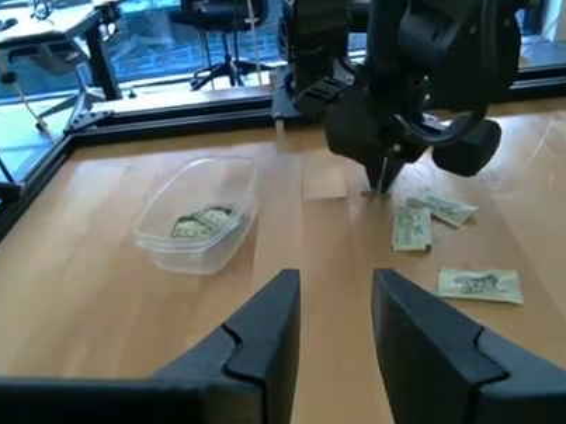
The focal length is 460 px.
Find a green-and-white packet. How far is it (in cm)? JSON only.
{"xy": [493, 284], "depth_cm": 35.9}
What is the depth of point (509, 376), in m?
0.058
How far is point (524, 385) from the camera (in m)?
0.056
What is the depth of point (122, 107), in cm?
74.1
